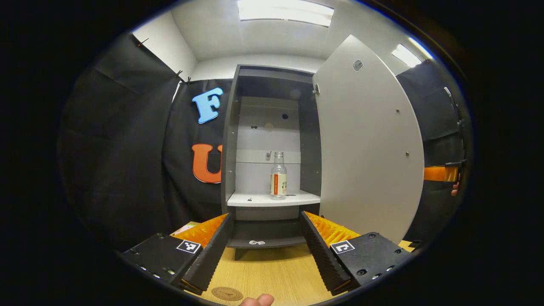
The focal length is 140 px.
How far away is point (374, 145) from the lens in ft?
0.753

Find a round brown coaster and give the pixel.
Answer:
(227, 293)

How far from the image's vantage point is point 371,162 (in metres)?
0.237

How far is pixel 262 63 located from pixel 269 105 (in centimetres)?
131.3

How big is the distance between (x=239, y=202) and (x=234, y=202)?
0.049 feet

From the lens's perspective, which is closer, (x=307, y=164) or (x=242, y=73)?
(x=242, y=73)

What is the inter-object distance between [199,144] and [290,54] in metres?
1.911

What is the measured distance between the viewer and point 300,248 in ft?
1.606

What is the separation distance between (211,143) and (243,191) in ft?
1.403

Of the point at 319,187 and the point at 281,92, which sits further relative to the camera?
the point at 281,92

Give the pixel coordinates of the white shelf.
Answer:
(259,199)

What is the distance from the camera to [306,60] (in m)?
1.491

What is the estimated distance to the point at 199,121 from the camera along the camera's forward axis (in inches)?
33.50

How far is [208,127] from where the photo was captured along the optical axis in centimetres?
84.9

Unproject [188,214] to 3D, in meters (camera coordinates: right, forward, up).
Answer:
(-0.589, 0.755, -0.491)

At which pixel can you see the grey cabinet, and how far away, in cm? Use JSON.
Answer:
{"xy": [228, 140], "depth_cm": 42.4}

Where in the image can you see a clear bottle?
[278, 175]

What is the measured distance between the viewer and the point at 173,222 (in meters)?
0.703

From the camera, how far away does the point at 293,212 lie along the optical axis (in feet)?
2.143

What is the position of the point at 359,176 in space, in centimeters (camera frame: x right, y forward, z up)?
(21.3, 27.3, -6.0)

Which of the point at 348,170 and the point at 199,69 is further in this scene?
the point at 199,69
